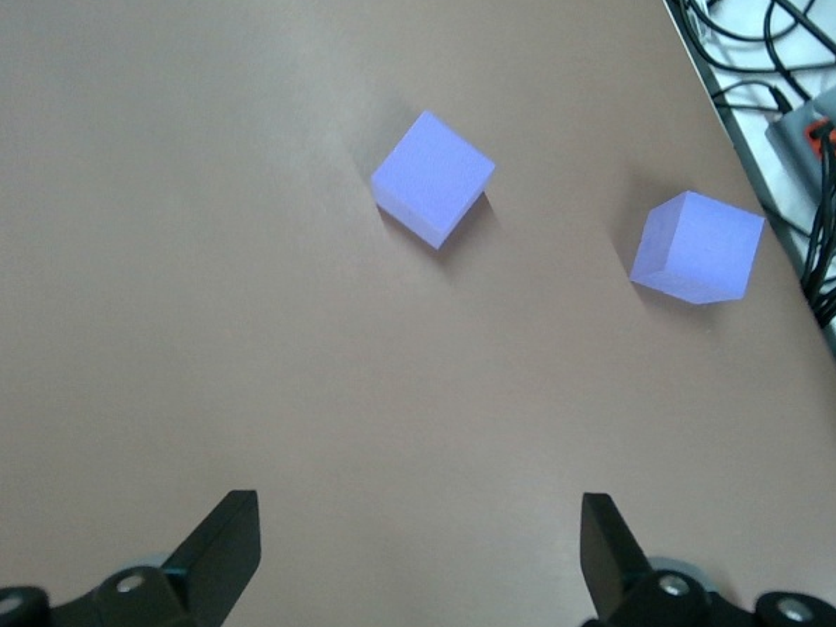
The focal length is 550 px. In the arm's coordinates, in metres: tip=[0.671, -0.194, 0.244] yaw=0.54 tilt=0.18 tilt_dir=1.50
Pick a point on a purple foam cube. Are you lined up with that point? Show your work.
Purple foam cube: at (700, 241)
Spot straight below the gripper: (408, 418)
Gap right in the picture ≈ 0.203 m
Gap up in the picture ≈ 0.122 m
Picture right, in the arm's axes = (cos(yaw), sin(yaw)) = (cos(0.54), sin(0.54)) = (0.858, 0.514)
Picture up, in the arm's axes = (-sin(yaw), cos(yaw)) = (-0.514, 0.858)
Move = gap right · picture right + gap up · picture up = 0.203 · (0.858, 0.514) + 0.122 · (-0.514, 0.858) = (0.111, 0.209) m
Goal = tip + move = (0.671, -0.194) + (0.111, 0.209) = (0.782, 0.015) m
Distance to move = √(0.111² + 0.209²) = 0.237 m
Lined up (within 0.02 m)? 0.237 ≥ 0.02, so no
